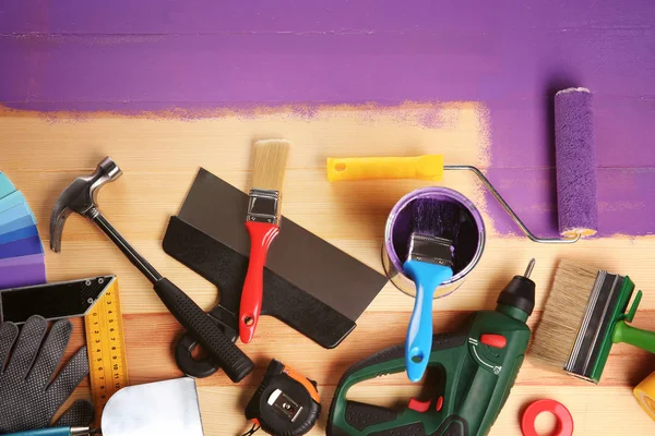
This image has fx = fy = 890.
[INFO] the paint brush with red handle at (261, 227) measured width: 3.6 cm
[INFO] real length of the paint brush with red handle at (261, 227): 21.8 cm
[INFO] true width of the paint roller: 15.8 cm
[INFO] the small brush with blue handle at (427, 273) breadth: 4.7 cm
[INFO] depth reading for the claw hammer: 94.2 cm
